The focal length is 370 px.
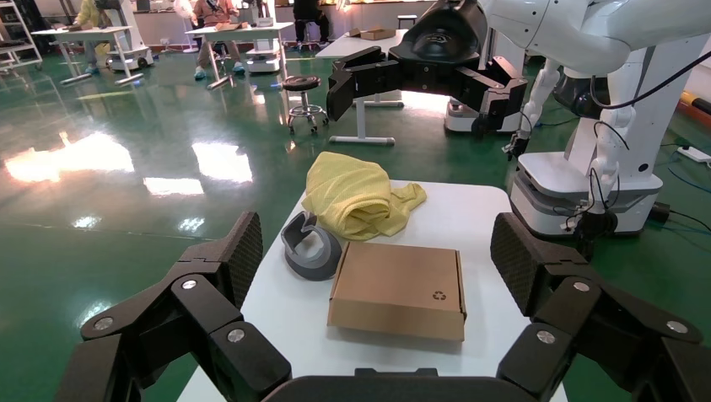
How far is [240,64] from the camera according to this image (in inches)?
149.06

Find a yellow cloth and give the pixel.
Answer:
(356, 196)

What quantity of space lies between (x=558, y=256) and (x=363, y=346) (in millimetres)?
518

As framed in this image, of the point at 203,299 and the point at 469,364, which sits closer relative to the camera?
the point at 203,299

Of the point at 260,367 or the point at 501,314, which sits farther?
the point at 501,314

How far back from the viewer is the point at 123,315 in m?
0.096

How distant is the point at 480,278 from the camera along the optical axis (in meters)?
0.732

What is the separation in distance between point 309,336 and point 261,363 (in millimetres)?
561

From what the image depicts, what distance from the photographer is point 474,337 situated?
61.5 cm

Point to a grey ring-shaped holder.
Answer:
(310,247)

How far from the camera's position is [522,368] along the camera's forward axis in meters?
0.076

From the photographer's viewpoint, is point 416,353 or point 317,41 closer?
point 416,353

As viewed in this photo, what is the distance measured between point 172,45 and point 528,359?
5.466 metres

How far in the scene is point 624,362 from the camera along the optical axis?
0.321 feet

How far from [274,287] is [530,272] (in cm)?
61.7

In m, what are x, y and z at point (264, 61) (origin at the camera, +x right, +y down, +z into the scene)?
(-0.926, -1.427, 3.745)

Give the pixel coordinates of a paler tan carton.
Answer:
[399,285]

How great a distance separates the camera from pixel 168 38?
456.2 centimetres

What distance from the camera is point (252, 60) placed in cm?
375.6

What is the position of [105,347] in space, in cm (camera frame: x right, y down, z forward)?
(-5.8, 3.4, 8.4)
